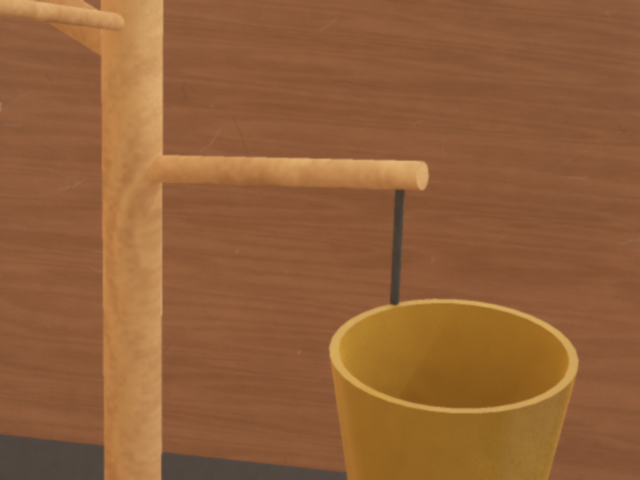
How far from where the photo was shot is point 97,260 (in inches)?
53.98

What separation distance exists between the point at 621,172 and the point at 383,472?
0.526 m

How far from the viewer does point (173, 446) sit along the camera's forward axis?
1.412 metres

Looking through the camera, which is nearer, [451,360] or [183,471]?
[451,360]

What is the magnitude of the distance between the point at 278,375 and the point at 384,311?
1.776 feet

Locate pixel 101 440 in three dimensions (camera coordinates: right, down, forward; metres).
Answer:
(-0.127, 0.116, 1.418)

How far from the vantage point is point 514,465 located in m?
0.797

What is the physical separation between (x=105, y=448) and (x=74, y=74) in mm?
443

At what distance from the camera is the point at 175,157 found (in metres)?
0.867

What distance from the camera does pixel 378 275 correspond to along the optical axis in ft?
4.414

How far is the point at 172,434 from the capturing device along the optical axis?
1.408m

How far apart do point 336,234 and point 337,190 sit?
0.026 metres

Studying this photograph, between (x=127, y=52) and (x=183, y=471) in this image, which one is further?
(x=183, y=471)

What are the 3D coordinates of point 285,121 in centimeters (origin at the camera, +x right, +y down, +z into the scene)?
(-1.9, -6.4, 131.8)

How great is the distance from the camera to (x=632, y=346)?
1.337 m

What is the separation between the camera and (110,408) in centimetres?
91.0

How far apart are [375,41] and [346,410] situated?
0.511m

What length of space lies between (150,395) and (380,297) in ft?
1.491

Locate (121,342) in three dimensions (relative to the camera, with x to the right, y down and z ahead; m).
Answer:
(-0.073, 0.038, 0.896)

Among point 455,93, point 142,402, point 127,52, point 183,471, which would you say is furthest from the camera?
point 455,93

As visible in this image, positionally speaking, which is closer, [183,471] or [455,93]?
[183,471]

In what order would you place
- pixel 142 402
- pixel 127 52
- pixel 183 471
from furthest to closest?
1. pixel 183 471
2. pixel 142 402
3. pixel 127 52

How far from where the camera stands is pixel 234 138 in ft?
4.353
